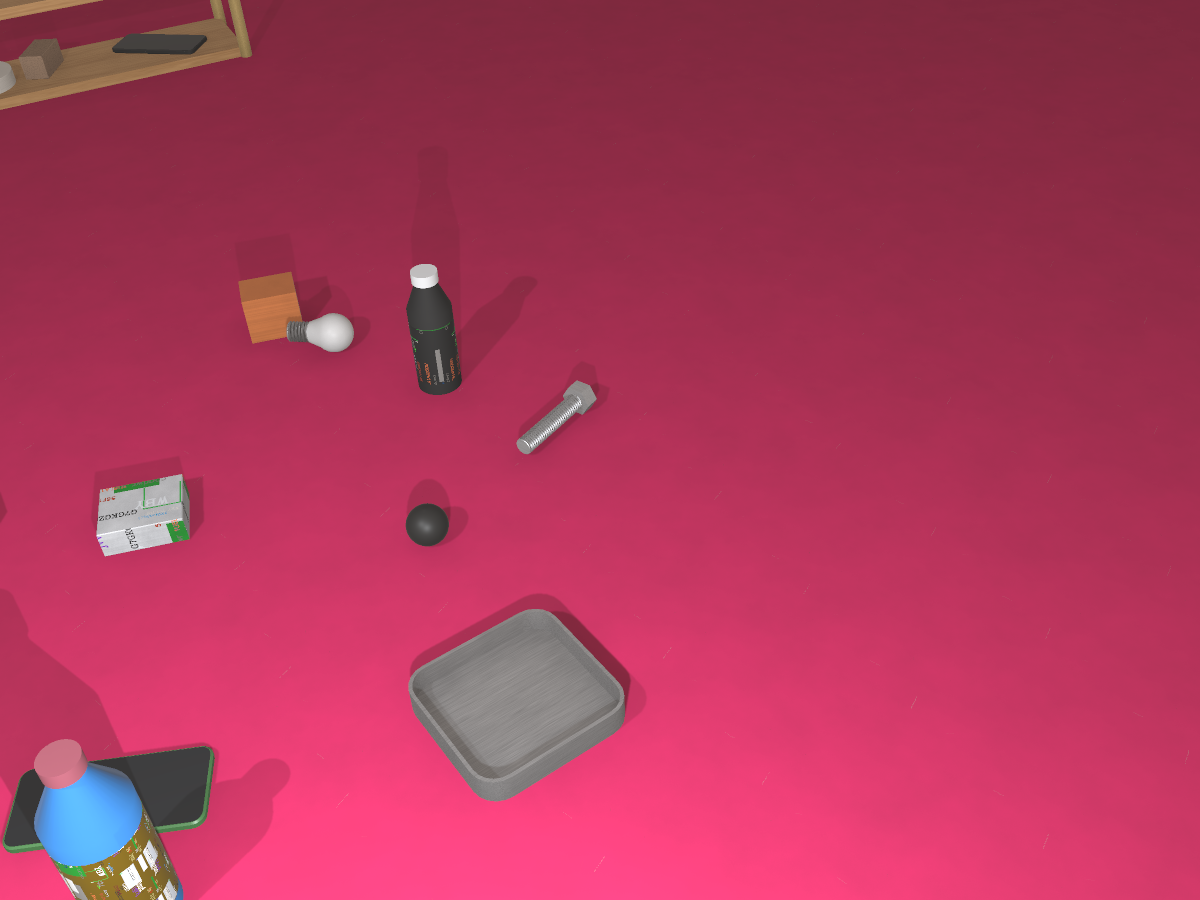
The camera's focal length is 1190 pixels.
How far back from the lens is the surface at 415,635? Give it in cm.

110.6

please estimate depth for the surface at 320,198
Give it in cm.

177.0

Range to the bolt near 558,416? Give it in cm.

131.4

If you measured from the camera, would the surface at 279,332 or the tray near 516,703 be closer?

tray near 516,703

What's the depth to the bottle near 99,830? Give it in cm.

80.2

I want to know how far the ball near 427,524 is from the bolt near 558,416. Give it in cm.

22.1

